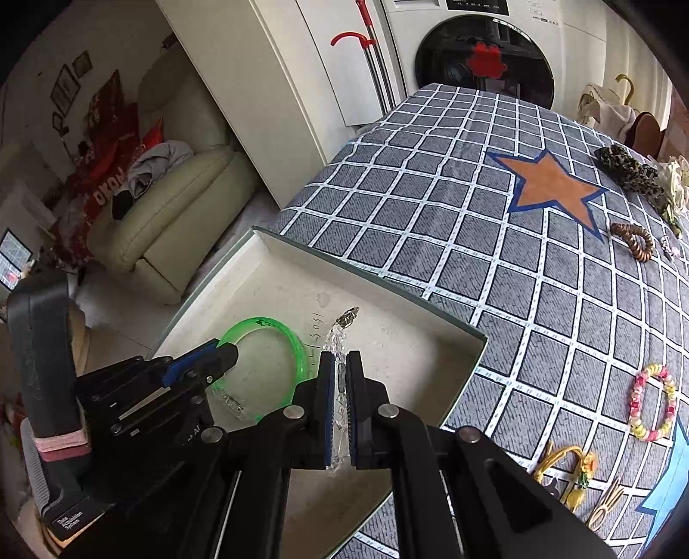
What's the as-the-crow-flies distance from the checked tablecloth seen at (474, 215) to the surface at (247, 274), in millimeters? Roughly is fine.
approximately 215mm
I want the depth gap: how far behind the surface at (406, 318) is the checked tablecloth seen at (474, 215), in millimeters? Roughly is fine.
approximately 38mm
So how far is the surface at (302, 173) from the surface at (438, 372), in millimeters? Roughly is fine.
approximately 836mm
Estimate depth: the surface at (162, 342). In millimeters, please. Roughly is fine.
approximately 198mm
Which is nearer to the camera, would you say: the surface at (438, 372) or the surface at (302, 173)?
the surface at (438, 372)
